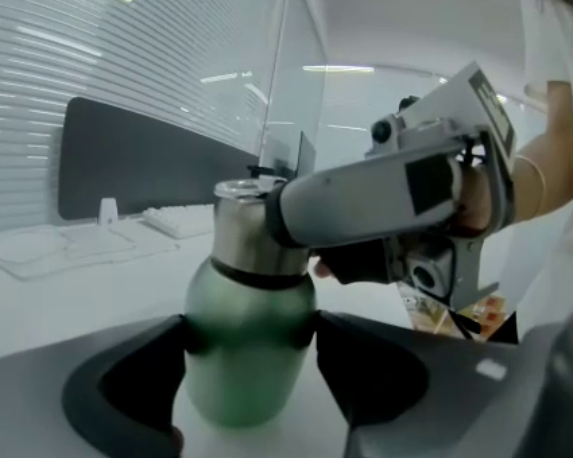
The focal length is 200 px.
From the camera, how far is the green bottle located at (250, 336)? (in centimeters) Depth: 6.8 cm.
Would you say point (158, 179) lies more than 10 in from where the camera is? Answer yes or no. yes
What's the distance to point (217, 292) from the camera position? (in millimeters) The depth is 68 mm.
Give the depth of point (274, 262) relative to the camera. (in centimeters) Roughly 6.9 cm from the viewpoint.
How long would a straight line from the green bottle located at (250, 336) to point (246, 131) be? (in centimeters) The distance is about 90.3 cm.
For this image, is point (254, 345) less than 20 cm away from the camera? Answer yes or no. yes
